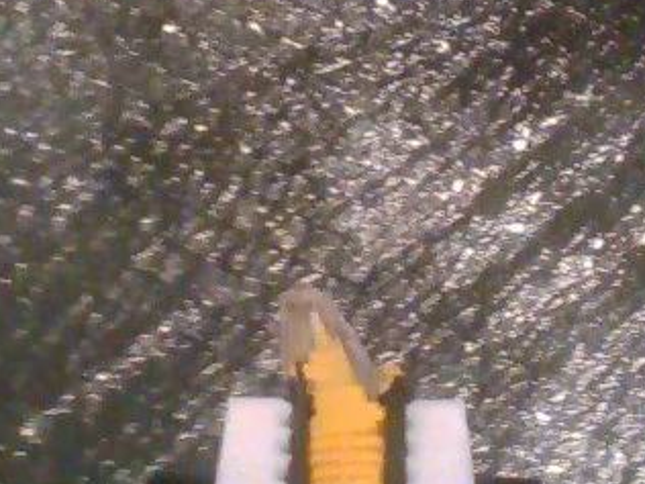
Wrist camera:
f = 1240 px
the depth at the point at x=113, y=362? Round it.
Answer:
11 inches.
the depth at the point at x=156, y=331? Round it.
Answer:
11 inches.
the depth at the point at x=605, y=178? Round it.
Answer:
11 inches.
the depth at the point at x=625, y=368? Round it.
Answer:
11 inches.
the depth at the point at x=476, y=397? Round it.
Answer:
11 inches.
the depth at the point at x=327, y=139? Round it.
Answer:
11 inches.
